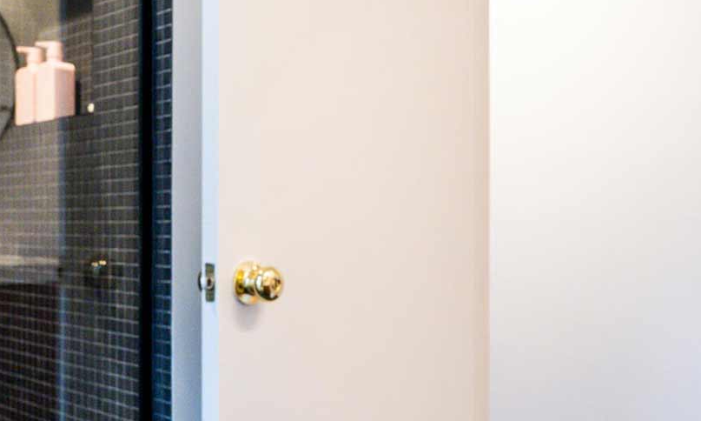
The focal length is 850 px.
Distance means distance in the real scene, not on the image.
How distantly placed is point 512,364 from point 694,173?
941mm

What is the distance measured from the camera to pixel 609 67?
2585mm

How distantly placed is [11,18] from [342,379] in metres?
0.80

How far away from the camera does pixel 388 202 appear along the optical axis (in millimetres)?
1523

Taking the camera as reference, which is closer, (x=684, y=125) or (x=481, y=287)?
(x=481, y=287)

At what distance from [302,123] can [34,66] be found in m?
0.47

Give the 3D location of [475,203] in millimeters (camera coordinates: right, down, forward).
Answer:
(264, -13, 1734)

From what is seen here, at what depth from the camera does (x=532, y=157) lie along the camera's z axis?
9.29 ft

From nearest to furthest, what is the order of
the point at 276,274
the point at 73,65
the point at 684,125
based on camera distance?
the point at 276,274, the point at 73,65, the point at 684,125

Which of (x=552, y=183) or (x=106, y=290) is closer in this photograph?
(x=106, y=290)

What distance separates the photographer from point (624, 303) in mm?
2547

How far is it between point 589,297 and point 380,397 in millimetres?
1351

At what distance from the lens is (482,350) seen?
1770 millimetres

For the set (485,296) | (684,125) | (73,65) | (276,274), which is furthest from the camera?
(684,125)

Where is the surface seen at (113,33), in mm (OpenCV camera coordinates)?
(-400, -305, 1534)

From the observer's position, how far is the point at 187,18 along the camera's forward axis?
1469 mm

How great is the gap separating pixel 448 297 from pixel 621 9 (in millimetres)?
1359

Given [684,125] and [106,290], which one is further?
[684,125]

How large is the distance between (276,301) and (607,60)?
1.68m

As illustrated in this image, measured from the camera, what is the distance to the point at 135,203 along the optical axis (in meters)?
1.54

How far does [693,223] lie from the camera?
2361mm

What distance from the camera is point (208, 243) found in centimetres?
125

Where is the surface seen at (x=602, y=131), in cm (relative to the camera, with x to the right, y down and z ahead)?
(81, -25, 261)
